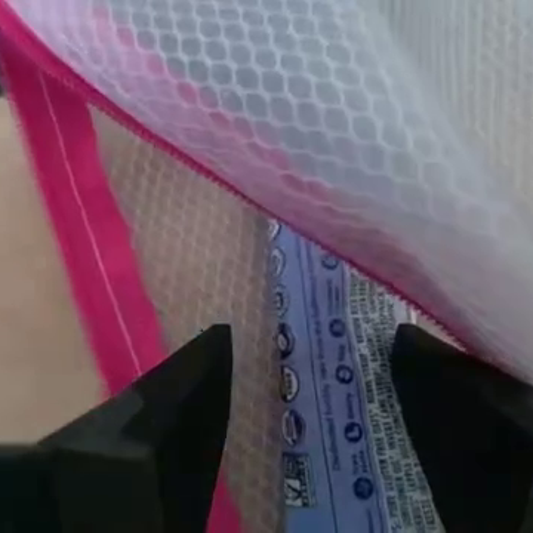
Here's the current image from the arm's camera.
<question>Work out how the tool tip must move in its own frame to touch the blue-printed wrapper @ 319,400. In inches, please. Reply in plain English.</question>
<answer>Go 0.0 inches to the right, 0.4 inches down and 0.2 inches back.</answer>
